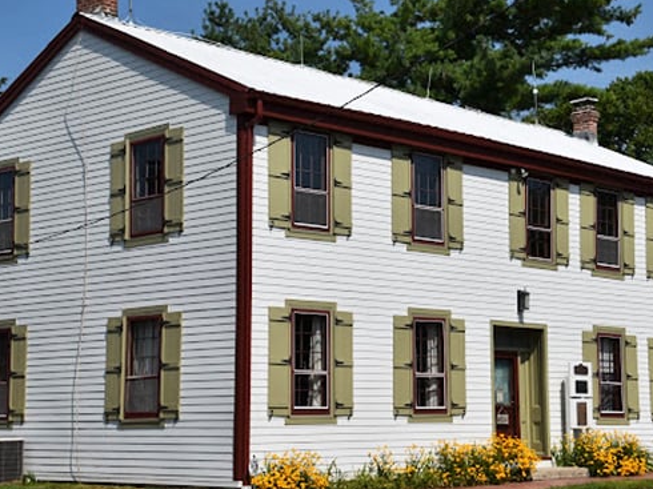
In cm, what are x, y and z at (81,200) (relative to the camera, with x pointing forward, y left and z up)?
(2164, 410, 74)

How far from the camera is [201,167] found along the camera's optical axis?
1977 centimetres

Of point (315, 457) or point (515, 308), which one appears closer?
point (315, 457)

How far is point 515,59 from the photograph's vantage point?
4179cm

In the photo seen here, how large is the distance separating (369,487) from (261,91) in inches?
237

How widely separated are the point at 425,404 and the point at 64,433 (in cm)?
593

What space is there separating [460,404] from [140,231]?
6055 mm

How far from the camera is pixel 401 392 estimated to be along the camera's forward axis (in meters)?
20.8

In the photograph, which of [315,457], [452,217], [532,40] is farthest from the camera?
[532,40]

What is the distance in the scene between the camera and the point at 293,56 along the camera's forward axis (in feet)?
154

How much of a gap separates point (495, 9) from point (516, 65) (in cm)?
309

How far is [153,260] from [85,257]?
171 centimetres

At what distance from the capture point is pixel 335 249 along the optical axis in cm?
2015

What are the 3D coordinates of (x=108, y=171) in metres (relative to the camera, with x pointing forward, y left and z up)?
(21.36, 3.60, 1.21)

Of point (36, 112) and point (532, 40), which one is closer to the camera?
point (36, 112)

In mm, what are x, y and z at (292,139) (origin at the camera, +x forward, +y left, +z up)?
(19751, 519, 1605)

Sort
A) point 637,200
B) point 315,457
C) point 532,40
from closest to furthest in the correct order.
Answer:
point 315,457 → point 637,200 → point 532,40

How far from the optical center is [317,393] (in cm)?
1968

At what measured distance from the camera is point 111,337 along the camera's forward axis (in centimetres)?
2060

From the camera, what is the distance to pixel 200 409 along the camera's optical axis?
1899 centimetres

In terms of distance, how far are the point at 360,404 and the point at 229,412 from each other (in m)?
2.46

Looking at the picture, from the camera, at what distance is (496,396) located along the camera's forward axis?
75.7 feet
